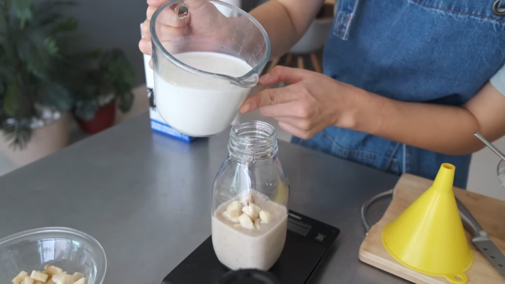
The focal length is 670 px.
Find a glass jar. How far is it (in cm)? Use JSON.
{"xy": [250, 200], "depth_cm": 61.9}
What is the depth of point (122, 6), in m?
1.717
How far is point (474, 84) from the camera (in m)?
0.769
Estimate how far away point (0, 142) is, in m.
1.458
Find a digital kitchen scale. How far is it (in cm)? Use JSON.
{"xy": [284, 269], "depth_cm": 63.5}
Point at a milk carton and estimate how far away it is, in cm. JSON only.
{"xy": [152, 108], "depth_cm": 84.9}
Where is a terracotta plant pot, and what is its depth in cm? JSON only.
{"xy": [99, 119], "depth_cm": 166.8}
